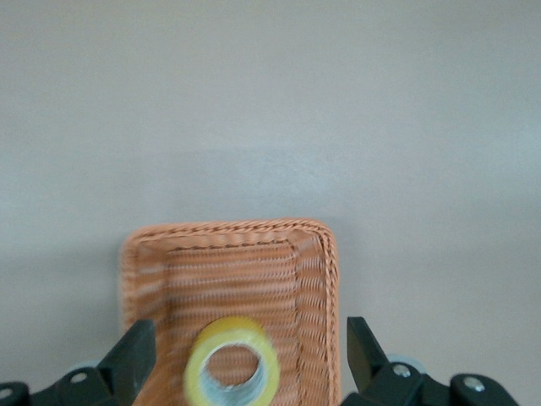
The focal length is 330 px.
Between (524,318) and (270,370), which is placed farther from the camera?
(524,318)

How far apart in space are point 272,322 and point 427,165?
0.309m

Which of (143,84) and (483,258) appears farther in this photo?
(483,258)

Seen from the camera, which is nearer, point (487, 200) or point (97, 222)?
point (97, 222)

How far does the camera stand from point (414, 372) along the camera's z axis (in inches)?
4.06

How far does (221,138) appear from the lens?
1.407 feet

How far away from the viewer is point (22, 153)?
39.7 cm

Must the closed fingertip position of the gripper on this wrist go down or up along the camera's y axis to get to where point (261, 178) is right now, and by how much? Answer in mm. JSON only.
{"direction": "up", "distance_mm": 94}

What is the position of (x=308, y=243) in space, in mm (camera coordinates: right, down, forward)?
(44, 48, 406)

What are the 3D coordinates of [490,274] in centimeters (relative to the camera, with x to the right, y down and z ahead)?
(32.2, 10.4, 47.9)

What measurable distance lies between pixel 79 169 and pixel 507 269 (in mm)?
613

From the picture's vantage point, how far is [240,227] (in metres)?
0.374

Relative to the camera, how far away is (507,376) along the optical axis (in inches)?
18.92

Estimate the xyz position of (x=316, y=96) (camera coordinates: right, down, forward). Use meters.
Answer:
(0.060, -0.148, 0.446)

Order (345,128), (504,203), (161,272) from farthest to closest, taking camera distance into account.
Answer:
(504,203) > (345,128) > (161,272)

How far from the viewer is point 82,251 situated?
0.405 m

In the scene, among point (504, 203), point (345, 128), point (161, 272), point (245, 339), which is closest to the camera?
point (245, 339)

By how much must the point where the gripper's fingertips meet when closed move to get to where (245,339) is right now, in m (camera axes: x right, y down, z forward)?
(-0.021, 0.099, 0.220)

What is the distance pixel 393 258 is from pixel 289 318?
16.8cm

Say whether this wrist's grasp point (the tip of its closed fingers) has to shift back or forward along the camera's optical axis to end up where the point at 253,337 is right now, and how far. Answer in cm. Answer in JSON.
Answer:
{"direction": "forward", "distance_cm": 22.3}

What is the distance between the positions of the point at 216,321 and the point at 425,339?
29.7 centimetres

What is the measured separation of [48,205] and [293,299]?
331 mm

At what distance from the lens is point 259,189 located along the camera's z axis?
0.435m

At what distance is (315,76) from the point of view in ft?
1.464

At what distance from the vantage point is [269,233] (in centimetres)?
41.2

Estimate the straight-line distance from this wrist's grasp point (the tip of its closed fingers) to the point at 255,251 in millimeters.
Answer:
265

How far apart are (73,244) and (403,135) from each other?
462 mm
